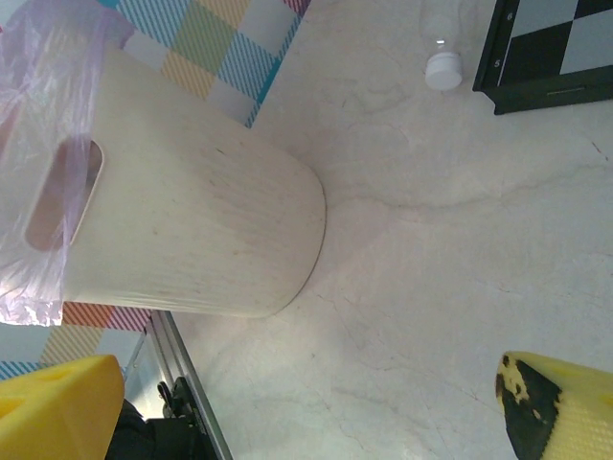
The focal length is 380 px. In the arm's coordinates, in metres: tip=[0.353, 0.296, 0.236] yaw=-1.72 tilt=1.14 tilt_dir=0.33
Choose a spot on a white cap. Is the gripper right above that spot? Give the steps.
White cap: pixel (443, 67)
Where the gripper would land: (563, 403)
Error right in the image ≈ -0.002 m
Error up in the image ≈ 0.265 m
Image right, in the arm's axes = (cos(yaw), sin(yaw)) = (cos(-1.72), sin(-1.72)) = (-0.149, -0.989)
Image up, in the arm's axes = (-sin(yaw), cos(yaw)) = (0.989, -0.149)
Move = error right × image right + error up × image up = -0.002 × (-0.149, -0.989) + 0.265 × (0.989, -0.149) = (0.262, -0.038) m
New position = tip + move = (0.353, 0.296) + (0.262, -0.038) = (0.615, 0.258) m
Length of the move = √(0.262² + (-0.038)²) = 0.265 m
Lined up (within 0.02 m)? 0.265 ≥ 0.02, so no
